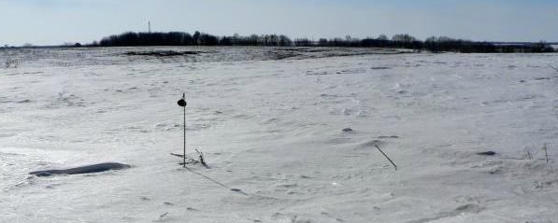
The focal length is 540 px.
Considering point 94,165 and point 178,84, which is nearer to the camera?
point 94,165

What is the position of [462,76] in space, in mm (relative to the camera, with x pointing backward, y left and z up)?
(-19081, -6496, 1259)

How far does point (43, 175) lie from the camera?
19.2ft

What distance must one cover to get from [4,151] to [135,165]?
204 centimetres

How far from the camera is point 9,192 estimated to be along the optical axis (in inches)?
201

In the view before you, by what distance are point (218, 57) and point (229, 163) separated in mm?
29488

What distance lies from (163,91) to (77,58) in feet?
66.7

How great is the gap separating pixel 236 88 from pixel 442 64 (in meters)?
11.9

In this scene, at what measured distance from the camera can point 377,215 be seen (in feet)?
15.4

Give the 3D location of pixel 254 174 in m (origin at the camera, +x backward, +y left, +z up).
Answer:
(-6.11, 0.28, -0.72)

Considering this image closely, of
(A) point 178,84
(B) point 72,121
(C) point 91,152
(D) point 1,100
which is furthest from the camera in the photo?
(A) point 178,84

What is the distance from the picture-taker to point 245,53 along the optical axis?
40.1 meters

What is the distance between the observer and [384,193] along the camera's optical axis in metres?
5.38

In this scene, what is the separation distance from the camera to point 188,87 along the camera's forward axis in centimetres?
1768

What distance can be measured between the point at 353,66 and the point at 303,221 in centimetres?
2044

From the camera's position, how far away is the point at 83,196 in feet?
16.6

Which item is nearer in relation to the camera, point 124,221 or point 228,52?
point 124,221

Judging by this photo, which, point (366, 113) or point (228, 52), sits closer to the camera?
point (366, 113)

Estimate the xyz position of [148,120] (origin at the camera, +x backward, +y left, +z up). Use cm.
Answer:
(-1085, 265, -19)

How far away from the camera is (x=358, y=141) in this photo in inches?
318

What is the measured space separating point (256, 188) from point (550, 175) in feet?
10.8

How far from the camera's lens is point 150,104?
43.8 feet

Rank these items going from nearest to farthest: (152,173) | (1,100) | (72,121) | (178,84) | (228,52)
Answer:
1. (152,173)
2. (72,121)
3. (1,100)
4. (178,84)
5. (228,52)
